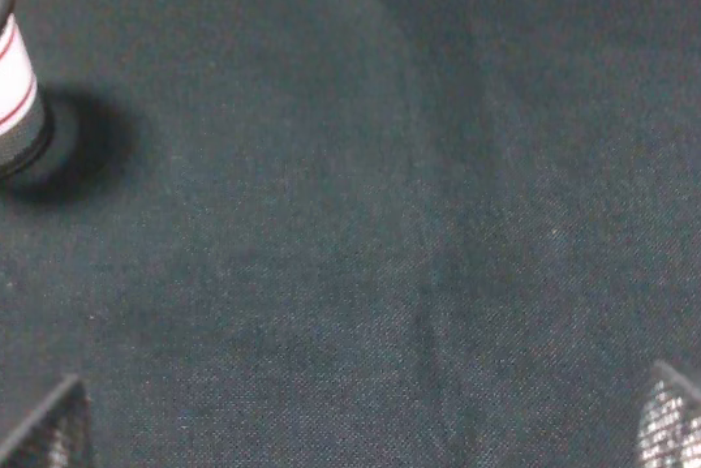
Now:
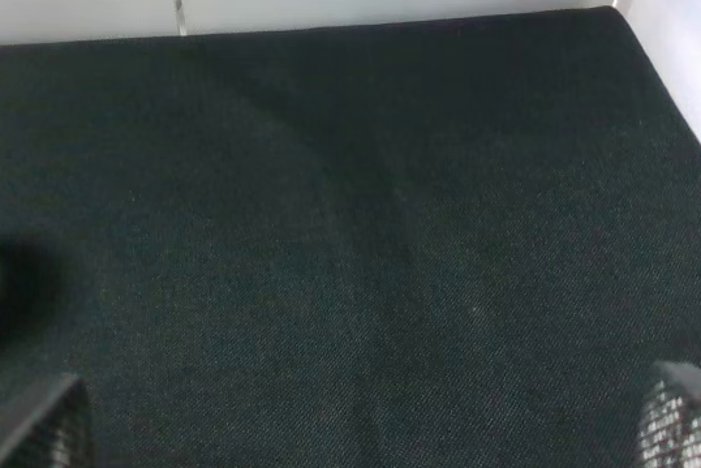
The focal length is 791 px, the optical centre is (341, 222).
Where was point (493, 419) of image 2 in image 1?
[557, 348]
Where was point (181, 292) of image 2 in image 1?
[253, 171]
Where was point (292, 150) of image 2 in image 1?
[382, 32]
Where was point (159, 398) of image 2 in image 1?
[223, 277]
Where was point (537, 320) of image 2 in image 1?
[618, 252]
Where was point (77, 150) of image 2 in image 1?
[158, 2]
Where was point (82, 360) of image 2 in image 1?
[150, 227]
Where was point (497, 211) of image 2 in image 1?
[593, 129]
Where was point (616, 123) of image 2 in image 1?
out of view
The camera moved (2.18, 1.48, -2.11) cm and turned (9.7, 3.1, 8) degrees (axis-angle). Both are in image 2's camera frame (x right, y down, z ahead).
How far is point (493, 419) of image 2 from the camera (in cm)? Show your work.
Match in image 1: (557, 348)
Lens distortion: small
Without the rotation = (557, 348) rotated by (-9.7, -3.1, -8) degrees = (544, 457)
Shift in x = 544 - 493 = 51 px
Pixels from centre = 544 - 341 = 203 px
Depth = (focal length * move right - pixels from centre * move ahead) / shift = (791 * 2.18 - 203 * (-2.11)) / 51 = (1724.38 - (-428.33)) / 51 = 2152.71 / 51 = 42.2 cm
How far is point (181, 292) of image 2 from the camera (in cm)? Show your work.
Match in image 1: (253, 171)
Lens distortion: small
Without the rotation = (253, 171) rotated by (-9.7, -3.1, -8) degrees = (212, 321)
Shift in x = 212 - 181 = 31 px
Pixels from centre = 212 - 341 = -129 px
Depth = (focal length * move right - pixels from centre * move ahead) / shift = (791 * 2.18 - (-129) * (-2.11)) / 31 = (1724.38 - 272.19) / 31 = 1452.19 / 31 = 46.8 cm
